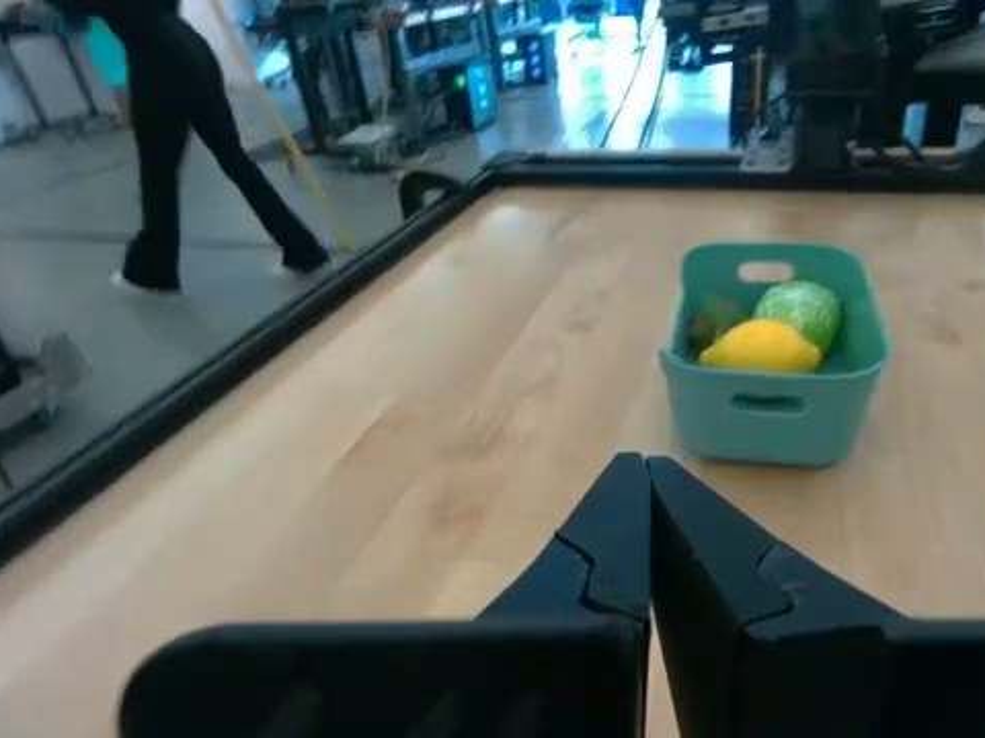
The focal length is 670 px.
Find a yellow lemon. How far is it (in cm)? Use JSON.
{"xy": [762, 347], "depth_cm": 35.2}
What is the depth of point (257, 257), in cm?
297.4
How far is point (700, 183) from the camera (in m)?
0.71
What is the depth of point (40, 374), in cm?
187.3
